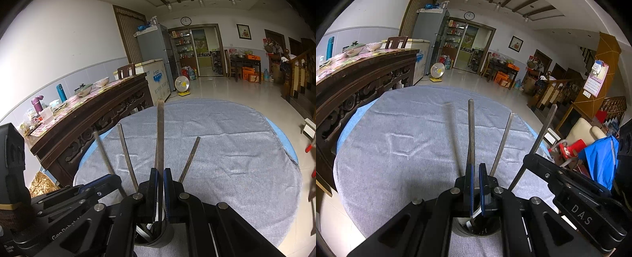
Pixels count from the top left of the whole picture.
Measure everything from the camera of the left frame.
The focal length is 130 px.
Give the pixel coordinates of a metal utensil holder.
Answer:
(163, 235)

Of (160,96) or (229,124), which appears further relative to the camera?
(160,96)

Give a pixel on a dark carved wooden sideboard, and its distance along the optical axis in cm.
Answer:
(95, 109), 58.9 cm

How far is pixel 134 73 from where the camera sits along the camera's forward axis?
1.371m

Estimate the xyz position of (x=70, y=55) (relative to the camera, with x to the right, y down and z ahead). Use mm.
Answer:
(-1166, -1005, 1159)

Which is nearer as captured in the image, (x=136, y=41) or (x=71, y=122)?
(x=71, y=122)

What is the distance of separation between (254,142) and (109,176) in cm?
44.2

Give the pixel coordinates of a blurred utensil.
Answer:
(101, 154)

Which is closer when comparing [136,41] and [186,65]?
[136,41]

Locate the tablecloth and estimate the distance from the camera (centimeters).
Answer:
(228,154), 33.3 centimeters

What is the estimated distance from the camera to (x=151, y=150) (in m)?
0.439

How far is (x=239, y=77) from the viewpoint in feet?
10.767

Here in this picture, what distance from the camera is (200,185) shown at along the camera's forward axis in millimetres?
275

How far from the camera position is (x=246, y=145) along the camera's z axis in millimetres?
337

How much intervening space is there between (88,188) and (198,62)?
17.667 ft

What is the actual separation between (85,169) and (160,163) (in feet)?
1.447

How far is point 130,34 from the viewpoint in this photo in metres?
2.242

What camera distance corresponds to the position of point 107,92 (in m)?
0.652

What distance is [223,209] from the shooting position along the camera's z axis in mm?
56

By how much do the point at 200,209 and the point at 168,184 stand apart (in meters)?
0.035

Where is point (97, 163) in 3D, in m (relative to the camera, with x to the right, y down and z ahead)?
(-0.242, 0.133, 0.442)
